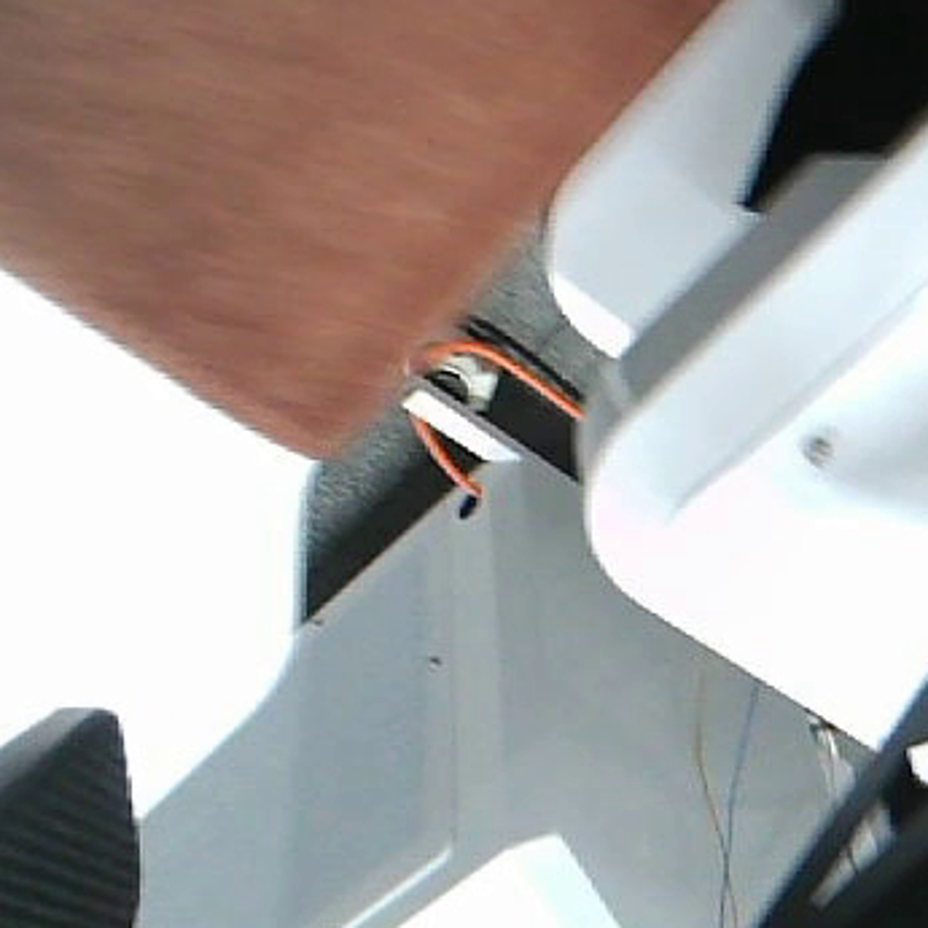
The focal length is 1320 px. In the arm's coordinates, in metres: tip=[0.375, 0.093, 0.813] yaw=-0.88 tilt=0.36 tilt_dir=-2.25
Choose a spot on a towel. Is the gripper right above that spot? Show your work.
Towel: at (254, 106)
Going straight down, the gripper lands at: (546, 272)
Offset right in the image ≈ -0.037 m
Offset up in the image ≈ 0.024 m
Image right, in the arm's axes = (cos(yaw), sin(yaw)) = (cos(-0.88), sin(-0.88)) = (0.637, -0.771)
Image up, in the arm's axes = (-sin(yaw), cos(yaw)) = (0.771, 0.637)
Move = offset right × image right + offset up × image up = -0.037 × (0.637, -0.771) + 0.024 × (0.771, 0.637) = (-0.005, 0.044) m
Goal = tip + move = (0.375, 0.093) + (-0.005, 0.044) = (0.370, 0.137) m
Distance to move = √((-0.005)² + 0.044²) = 0.044 m
Lined up (within 0.02 m)? 0.044 ≥ 0.02, so no
